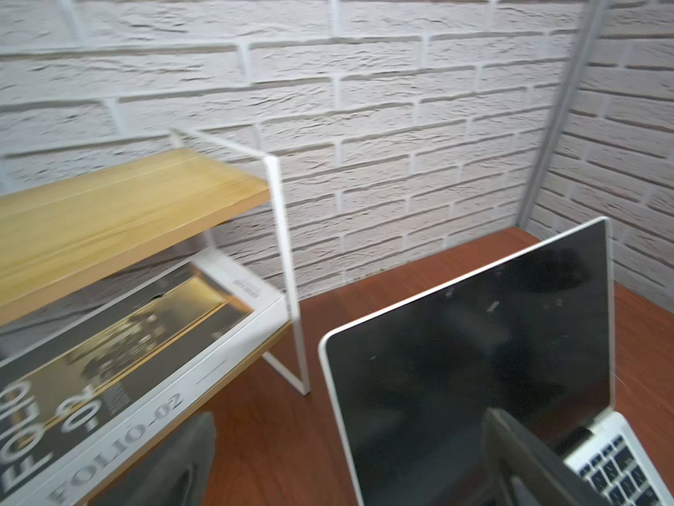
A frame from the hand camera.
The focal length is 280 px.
[INFO] lateral gap from the gripper to the laptop lid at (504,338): 128 millimetres right.
[INFO] fingertips to the laptop lid along approach axis: 120 millimetres.
